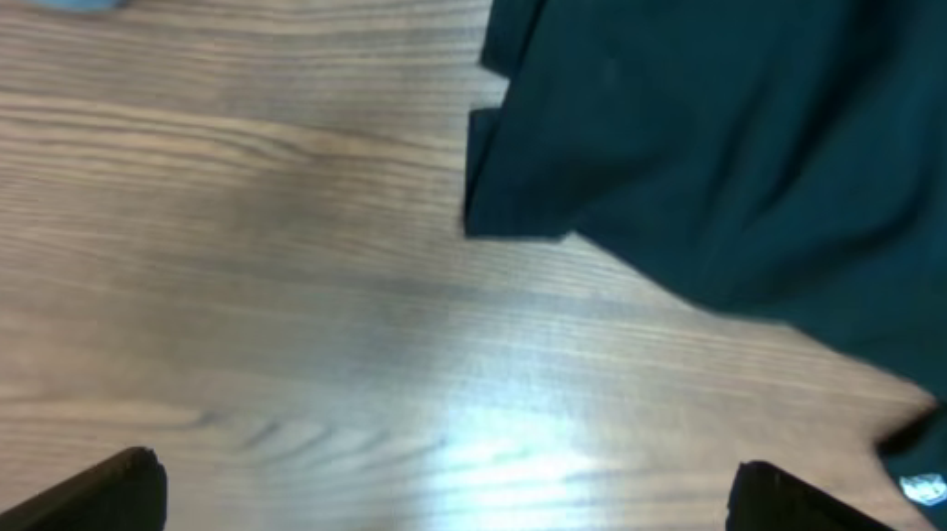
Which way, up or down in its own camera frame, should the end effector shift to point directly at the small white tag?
Down.
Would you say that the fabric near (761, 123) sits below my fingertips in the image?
No.
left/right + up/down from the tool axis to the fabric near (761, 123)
Right by 15.0 cm / up by 1.1 cm.
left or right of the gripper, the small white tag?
Right.
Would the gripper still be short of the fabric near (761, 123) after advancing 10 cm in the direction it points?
Yes.
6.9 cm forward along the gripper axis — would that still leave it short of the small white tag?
Yes.
